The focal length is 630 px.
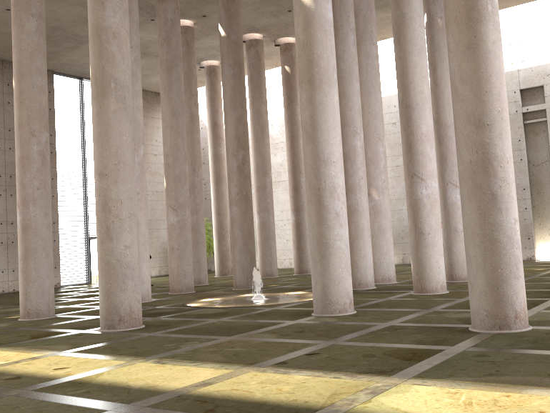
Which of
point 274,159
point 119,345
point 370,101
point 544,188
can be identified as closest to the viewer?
point 119,345

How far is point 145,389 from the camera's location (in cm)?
681

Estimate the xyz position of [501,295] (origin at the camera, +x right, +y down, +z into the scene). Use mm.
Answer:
(3217, 1260, 8983)

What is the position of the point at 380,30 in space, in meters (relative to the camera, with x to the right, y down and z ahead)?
(4.66, -7.79, 27.76)

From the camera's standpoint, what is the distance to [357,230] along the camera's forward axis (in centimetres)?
1788

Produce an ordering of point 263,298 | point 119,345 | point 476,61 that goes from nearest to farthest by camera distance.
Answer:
point 476,61
point 119,345
point 263,298

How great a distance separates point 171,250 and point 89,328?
820cm

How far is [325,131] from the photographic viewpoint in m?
12.4

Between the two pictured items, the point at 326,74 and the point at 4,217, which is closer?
the point at 326,74

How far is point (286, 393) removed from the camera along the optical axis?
20.4ft

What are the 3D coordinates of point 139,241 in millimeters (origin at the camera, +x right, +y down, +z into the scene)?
(-3896, 994, 18330)

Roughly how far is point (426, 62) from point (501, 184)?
23.9 feet

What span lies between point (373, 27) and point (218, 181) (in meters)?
13.0

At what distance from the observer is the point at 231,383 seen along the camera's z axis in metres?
6.85

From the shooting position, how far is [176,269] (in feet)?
68.2

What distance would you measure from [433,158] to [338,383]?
9.91m

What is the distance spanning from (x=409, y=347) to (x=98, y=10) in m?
8.74

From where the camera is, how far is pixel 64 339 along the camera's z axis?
1129 centimetres

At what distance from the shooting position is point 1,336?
12.3m

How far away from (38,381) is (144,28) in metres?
20.5

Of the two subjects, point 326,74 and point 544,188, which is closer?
point 326,74

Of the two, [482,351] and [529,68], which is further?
[529,68]

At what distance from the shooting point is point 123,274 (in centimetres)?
1212
